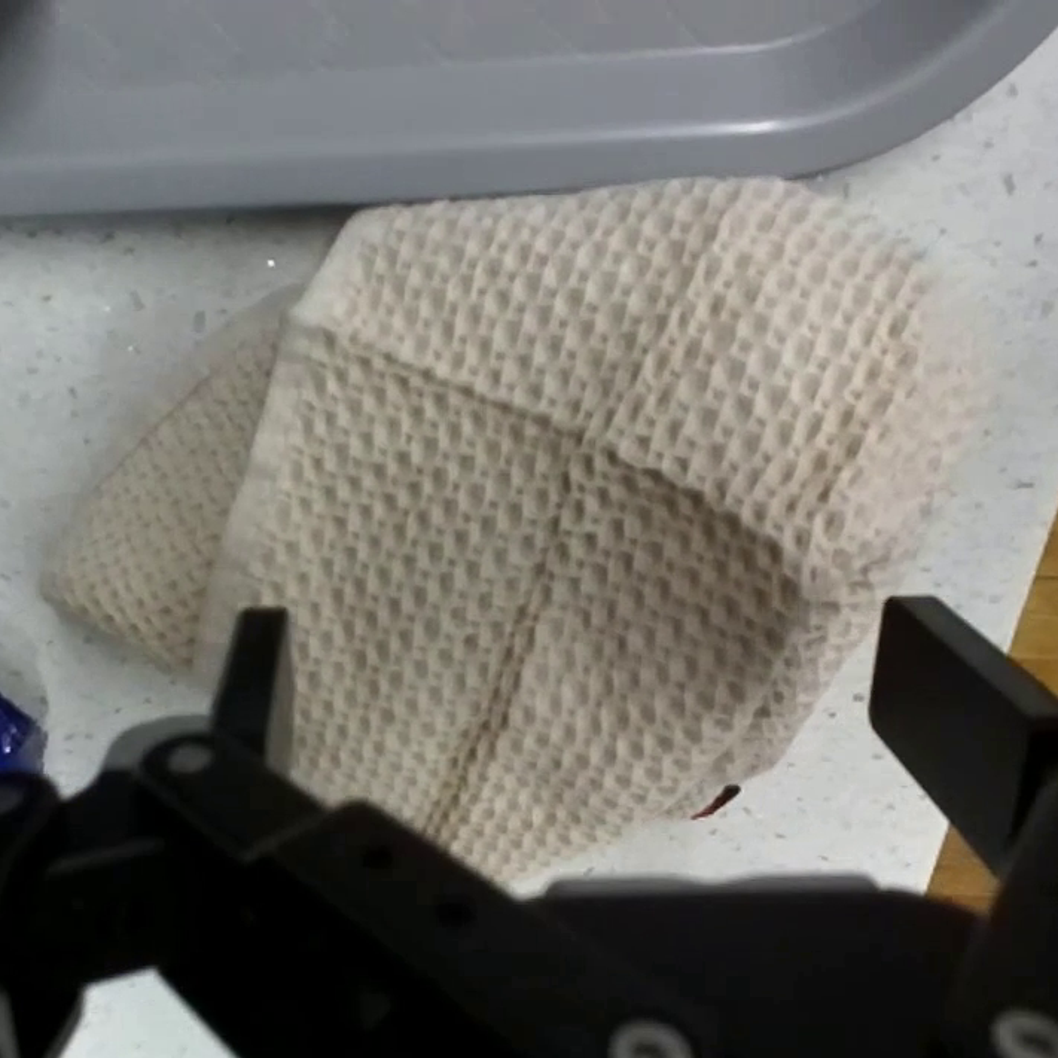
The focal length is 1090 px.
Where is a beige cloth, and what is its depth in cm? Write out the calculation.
Location: (564, 466)
Edge pixels: (305, 292), (828, 679)
Size in the image = sqrt((828 - 305)^2 + (679 - 292)^2) = 651 px
Real size ≈ 11.2 cm
Distance = focal length * real size / size in the image = 1090 * 11.2 / 651 = 18.8 cm
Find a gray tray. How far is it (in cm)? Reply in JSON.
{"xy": [154, 101], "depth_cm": 20.7}
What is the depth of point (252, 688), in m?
0.131
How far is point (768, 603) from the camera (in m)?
0.168
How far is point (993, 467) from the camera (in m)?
0.236
